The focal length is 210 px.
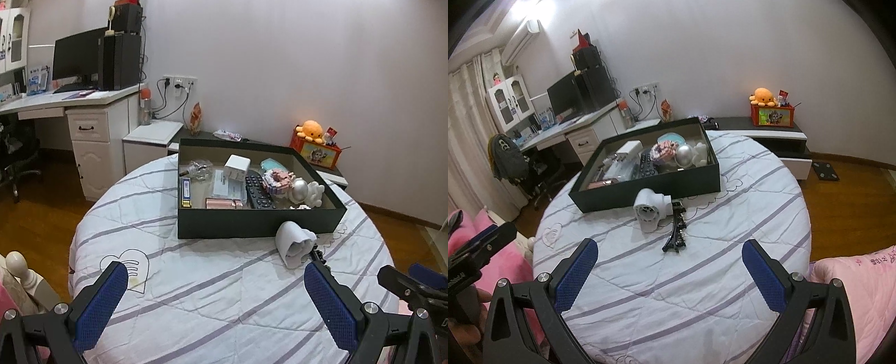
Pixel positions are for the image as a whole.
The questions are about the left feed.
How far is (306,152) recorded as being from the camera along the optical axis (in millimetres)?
1340

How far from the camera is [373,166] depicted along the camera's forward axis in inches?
61.16

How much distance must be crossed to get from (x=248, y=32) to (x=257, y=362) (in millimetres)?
1546

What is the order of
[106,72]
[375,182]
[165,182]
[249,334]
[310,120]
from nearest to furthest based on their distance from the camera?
[249,334]
[165,182]
[106,72]
[310,120]
[375,182]

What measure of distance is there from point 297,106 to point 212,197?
134.6cm

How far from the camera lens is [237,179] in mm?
371

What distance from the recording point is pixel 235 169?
1.198ft

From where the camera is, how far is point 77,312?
55mm

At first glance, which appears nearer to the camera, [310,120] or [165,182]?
[165,182]

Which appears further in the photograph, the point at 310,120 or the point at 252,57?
the point at 310,120

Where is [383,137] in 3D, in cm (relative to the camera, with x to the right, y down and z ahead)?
(135.0, -40.7, 140.2)

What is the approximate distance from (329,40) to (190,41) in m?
0.956

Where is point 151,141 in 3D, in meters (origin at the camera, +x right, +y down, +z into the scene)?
(-0.430, -0.249, 1.218)

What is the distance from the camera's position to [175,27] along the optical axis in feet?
3.765

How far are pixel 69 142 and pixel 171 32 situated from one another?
137.3cm

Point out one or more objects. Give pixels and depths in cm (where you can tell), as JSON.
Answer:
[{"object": "dark monitor", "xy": [75, 58], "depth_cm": 109.8}, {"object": "black computer tower", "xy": [119, 62], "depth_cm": 101.8}, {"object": "white desk", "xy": [80, 108], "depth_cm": 94.1}, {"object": "plain pale wall", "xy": [306, 60], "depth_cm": 121.1}, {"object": "white glass-door cabinet", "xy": [6, 43]}]

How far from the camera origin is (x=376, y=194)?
168.5 cm

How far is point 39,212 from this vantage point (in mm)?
1074
